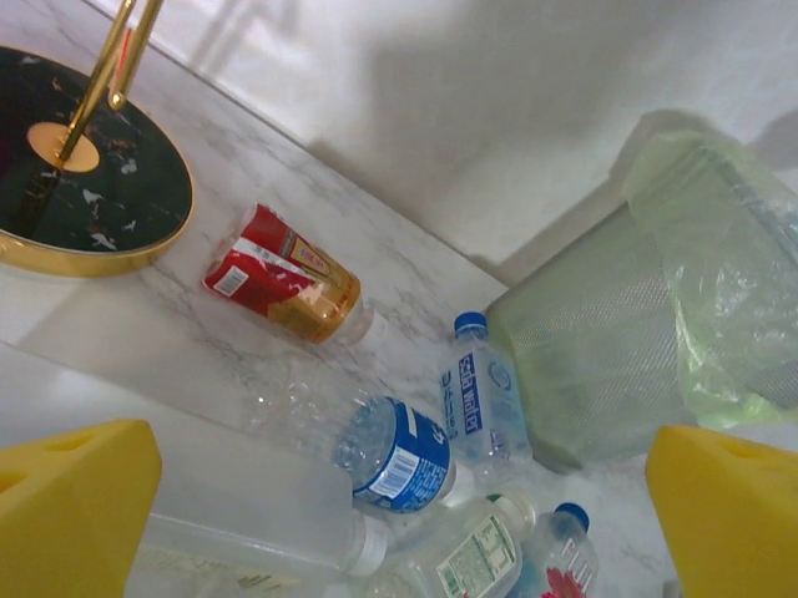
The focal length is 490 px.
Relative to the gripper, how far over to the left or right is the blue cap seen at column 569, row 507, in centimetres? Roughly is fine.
right: 15 cm
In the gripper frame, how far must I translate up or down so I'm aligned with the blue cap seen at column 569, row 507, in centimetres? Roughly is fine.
down: 30 cm
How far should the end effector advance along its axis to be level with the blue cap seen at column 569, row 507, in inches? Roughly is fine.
approximately 8 in
